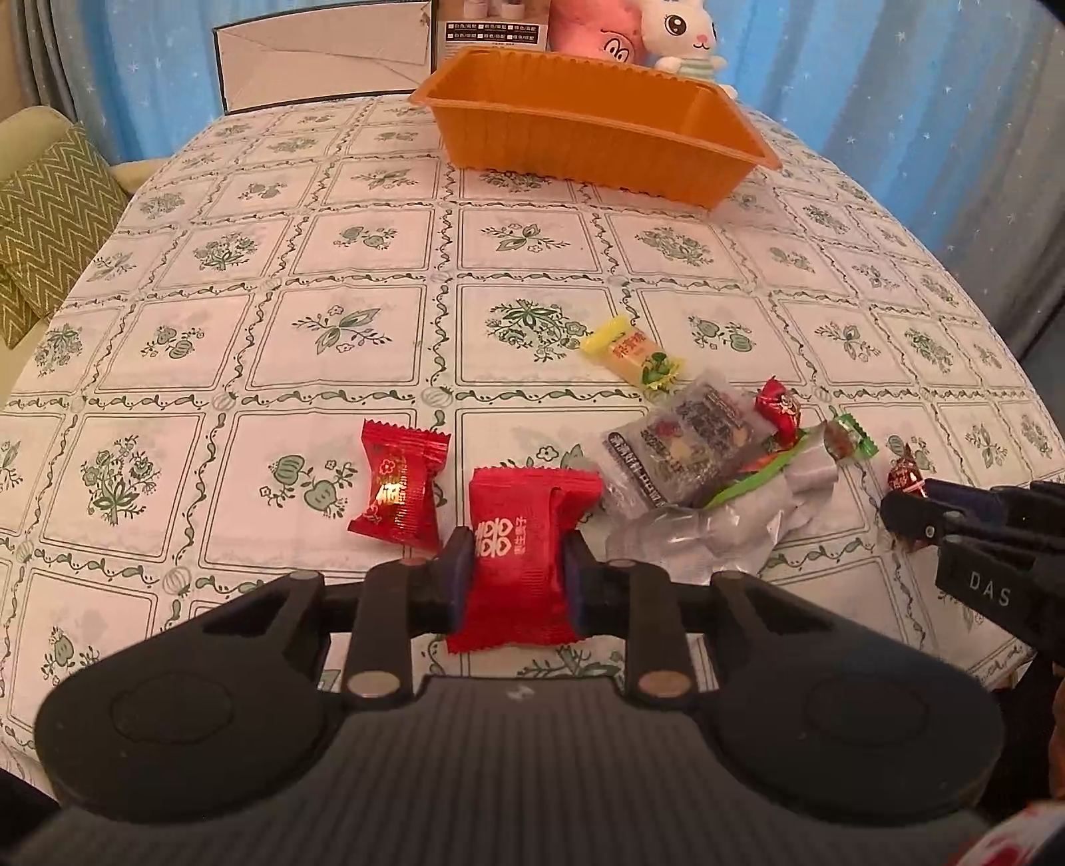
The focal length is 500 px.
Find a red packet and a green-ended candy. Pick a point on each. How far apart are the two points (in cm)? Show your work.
Red packet: at (526, 533), depth ≈ 14.4 cm
Green-ended candy: at (849, 440), depth ≈ 20.0 cm
Offset in the image plane ≈ 15.7 cm
Depth offset = 20.0 - 14.4 = 5.6 cm
Distance = sqrt(offset in the image plane^2 + depth offset^2) = sqrt(15.7^2 + 5.6^2) = 16.7 cm
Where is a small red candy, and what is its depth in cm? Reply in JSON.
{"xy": [399, 490], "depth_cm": 16.4}
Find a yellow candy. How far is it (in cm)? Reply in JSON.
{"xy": [628, 349], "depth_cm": 22.6}
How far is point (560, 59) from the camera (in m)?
0.403
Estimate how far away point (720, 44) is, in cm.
60.6
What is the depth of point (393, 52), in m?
0.450
